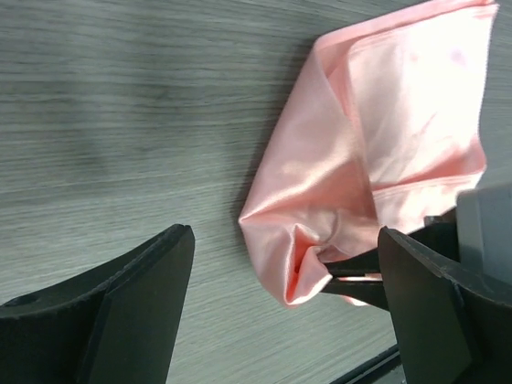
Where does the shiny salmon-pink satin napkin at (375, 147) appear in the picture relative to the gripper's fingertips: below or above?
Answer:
Above
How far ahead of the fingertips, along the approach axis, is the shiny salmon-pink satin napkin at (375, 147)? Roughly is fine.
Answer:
0.12 m
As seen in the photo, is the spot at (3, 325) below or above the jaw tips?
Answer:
Below
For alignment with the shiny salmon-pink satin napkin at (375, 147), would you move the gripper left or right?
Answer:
Right
